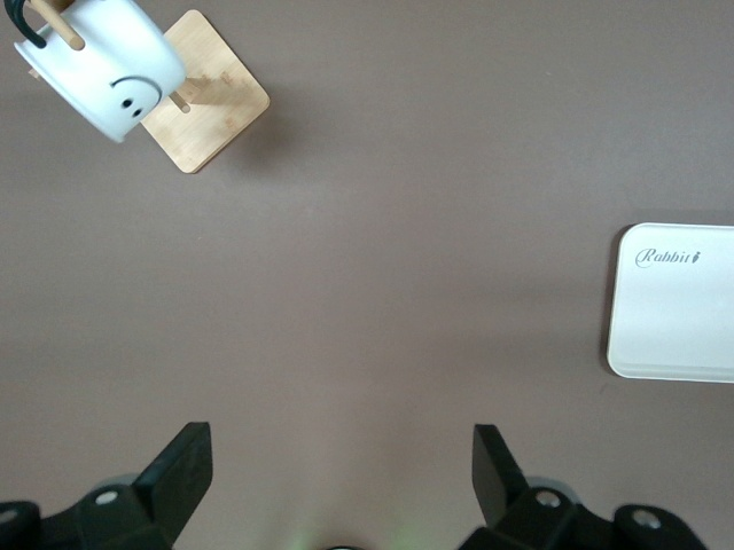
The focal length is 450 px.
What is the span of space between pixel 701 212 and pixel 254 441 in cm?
72.3

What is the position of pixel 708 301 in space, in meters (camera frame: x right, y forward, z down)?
(0.475, 0.619, 0.031)

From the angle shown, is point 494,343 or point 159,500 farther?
point 494,343

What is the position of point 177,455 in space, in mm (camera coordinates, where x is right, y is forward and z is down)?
(-55, 126, 50)

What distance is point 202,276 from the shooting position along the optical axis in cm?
64.7

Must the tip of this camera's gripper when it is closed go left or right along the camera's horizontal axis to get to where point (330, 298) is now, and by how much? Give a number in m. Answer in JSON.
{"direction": "left", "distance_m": 0.047}

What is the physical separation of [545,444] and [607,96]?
19.65 inches

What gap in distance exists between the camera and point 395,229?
2.058 ft

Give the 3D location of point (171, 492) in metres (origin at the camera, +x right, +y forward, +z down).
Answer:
(-0.055, 0.121, 0.059)

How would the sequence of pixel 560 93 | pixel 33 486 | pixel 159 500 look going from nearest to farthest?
pixel 159 500
pixel 560 93
pixel 33 486

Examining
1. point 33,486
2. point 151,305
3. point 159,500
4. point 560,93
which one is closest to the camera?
point 159,500

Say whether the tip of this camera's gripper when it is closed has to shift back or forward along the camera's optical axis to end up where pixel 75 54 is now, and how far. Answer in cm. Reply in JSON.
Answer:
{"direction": "forward", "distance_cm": 15.7}

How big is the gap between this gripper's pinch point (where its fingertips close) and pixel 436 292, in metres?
0.485

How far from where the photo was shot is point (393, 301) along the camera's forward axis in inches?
25.20

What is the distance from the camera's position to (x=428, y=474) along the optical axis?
2.202ft

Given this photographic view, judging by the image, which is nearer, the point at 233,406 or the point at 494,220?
the point at 494,220

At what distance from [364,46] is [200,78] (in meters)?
0.228

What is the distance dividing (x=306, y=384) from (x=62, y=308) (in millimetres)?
384

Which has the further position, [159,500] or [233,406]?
[233,406]

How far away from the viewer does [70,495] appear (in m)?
0.699

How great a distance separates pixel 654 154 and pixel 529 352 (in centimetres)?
32.1

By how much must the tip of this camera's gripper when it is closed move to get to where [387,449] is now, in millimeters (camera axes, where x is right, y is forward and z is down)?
(35, 504, 194)

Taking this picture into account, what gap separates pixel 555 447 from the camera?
65.8 cm

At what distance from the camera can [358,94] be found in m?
0.607

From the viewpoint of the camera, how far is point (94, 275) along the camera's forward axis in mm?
653

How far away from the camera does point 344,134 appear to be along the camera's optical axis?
61.4 cm

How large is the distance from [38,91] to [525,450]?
34.49 inches
